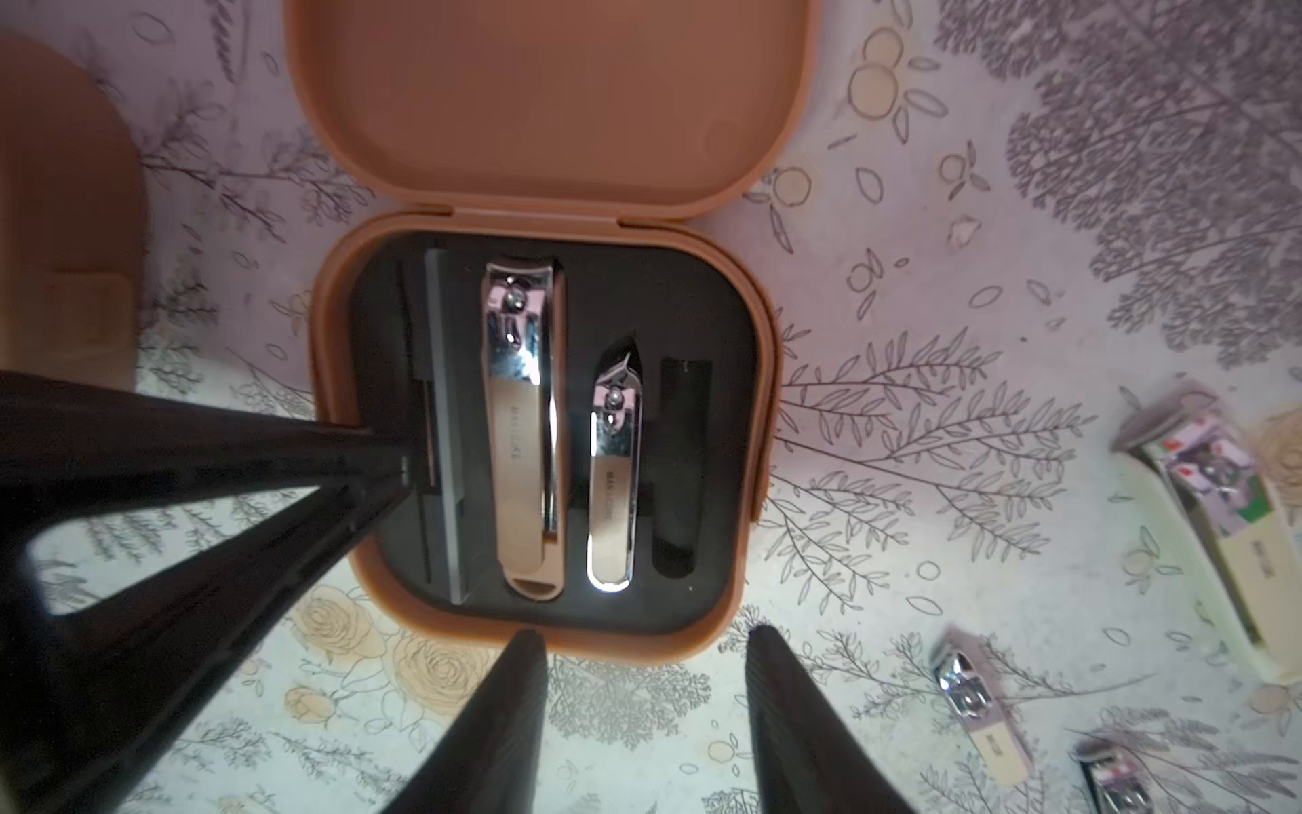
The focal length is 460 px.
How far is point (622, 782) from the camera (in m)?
0.167
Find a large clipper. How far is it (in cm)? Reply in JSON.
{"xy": [524, 423], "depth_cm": 11.2}
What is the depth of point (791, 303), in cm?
11.6
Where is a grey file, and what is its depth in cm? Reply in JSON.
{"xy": [444, 423], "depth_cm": 11.6}
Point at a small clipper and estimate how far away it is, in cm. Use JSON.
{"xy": [613, 479], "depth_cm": 11.8}
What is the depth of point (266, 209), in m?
0.119
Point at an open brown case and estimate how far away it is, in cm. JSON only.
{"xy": [550, 106], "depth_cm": 9.9}
